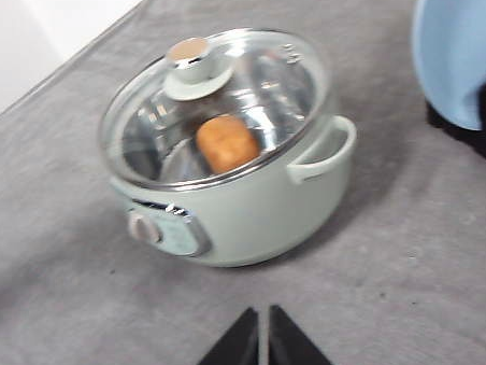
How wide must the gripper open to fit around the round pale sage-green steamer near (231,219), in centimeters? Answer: roughly 21.4 centimeters
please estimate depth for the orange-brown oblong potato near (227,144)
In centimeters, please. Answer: roughly 49.3 centimeters
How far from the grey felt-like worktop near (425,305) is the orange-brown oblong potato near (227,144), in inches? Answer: roughly 9.5 inches
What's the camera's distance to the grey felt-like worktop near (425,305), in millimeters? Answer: roughly 424 millimeters
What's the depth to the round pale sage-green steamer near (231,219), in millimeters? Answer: roughly 426 millimeters
